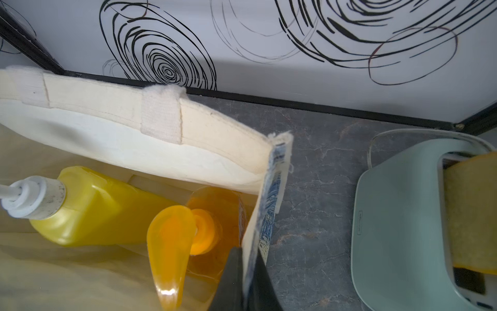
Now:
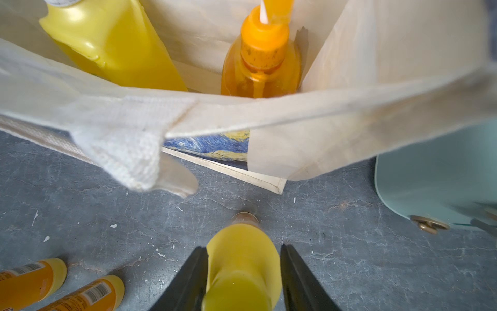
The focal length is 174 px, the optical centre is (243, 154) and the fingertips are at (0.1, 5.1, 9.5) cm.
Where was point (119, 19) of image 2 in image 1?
[88, 209]
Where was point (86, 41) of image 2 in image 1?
[60, 238]
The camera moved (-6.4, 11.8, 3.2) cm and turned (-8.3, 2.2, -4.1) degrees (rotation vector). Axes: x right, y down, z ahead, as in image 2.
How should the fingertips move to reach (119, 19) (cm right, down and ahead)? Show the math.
Same point in image 1: (88, 209)
Lens distortion: small, but non-square pixels can throw off triangulation
Depth by eye ≈ 14.2 cm
Right of the camera ≈ -10.2 cm
Down from the camera ≈ -10.3 cm
From the fingertips = (right, down, depth) - fingertips = (-10.2, -10.3, 14.2) - (0.1, 5.1, 9.5) = (-10.3, -15.4, 4.7) cm
If I closed now, would that point be between the fingertips? no
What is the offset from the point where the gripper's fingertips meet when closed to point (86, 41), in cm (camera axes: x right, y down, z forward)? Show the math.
Same point in image 1: (60, 238)
Lens distortion: small, but non-square pixels can throw off triangulation
Depth by eye ≈ 13.4 cm
Right of the camera ≈ -12.1 cm
Down from the camera ≈ -8.1 cm
From the fingertips = (right, down, depth) - fingertips = (-12.1, -8.1, 13.4) - (0.1, 5.1, 9.5) = (-12.2, -13.2, 3.9) cm
If I closed now, would that point be between the fingertips? no
